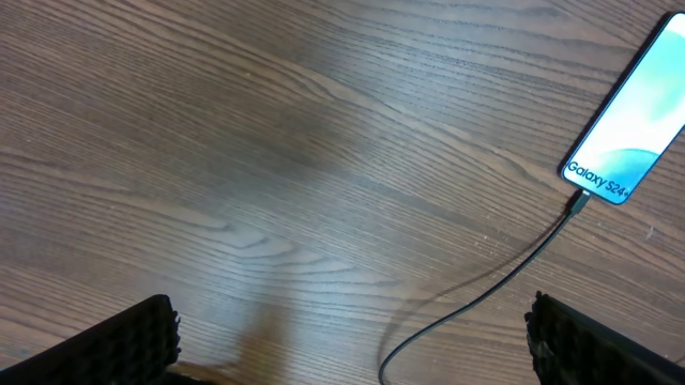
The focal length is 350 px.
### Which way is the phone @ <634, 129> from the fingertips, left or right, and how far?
right: 26 centimeters

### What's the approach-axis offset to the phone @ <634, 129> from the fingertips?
23 centimeters

